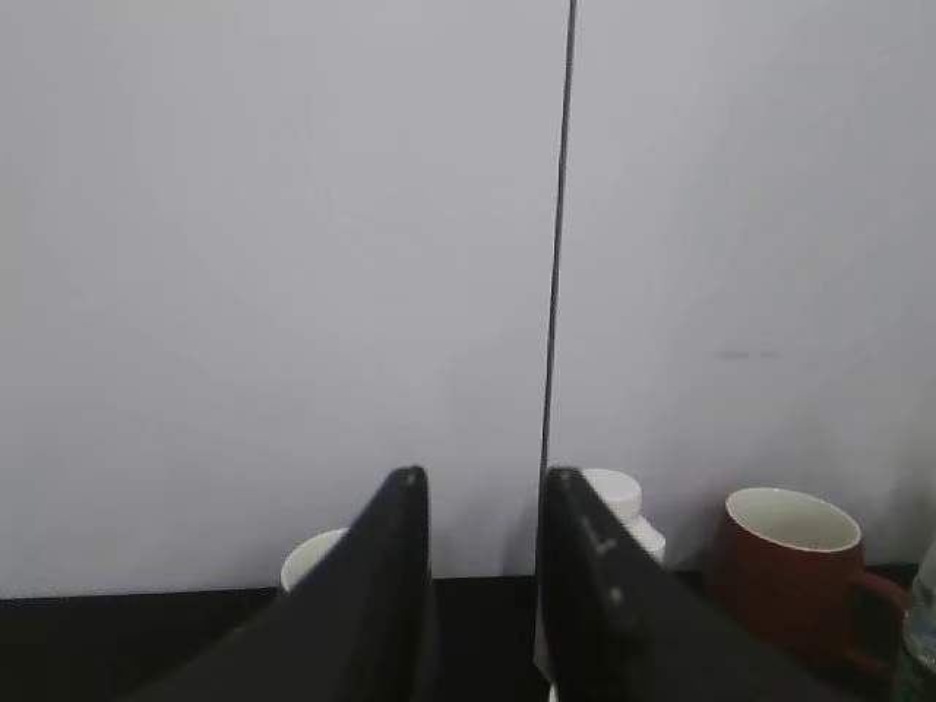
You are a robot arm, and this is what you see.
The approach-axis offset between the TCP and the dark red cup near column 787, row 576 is 25 centimetres.
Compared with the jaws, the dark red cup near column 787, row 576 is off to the right.
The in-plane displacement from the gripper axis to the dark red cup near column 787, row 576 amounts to 19 centimetres right and 22 centimetres down.
